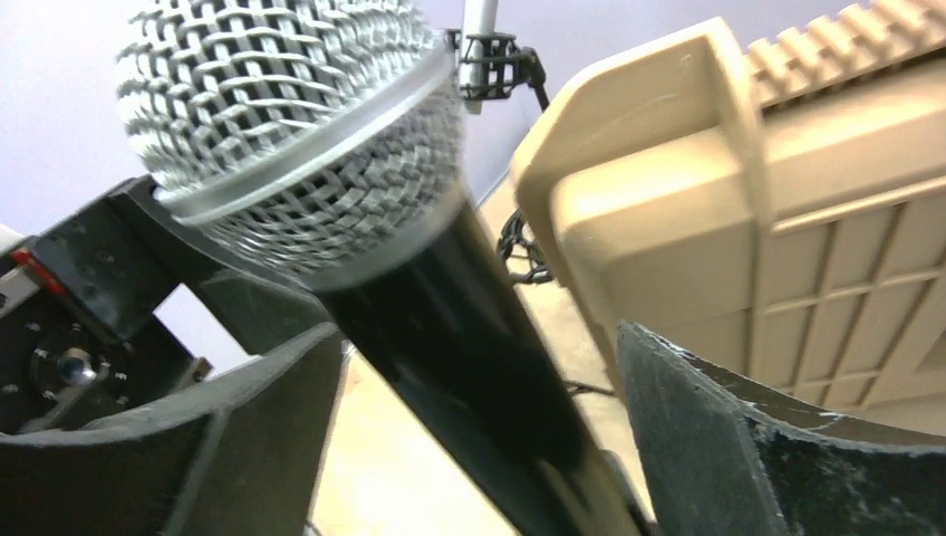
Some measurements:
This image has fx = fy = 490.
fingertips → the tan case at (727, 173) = 8.9 cm
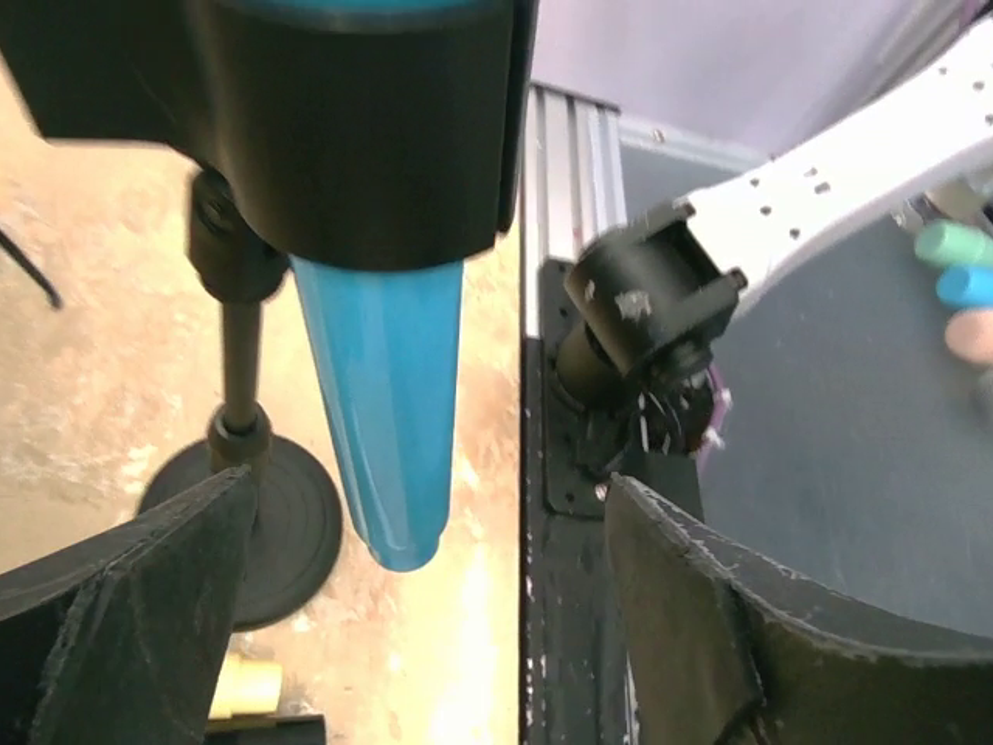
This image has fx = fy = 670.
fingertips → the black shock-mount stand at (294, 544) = 25.1 cm
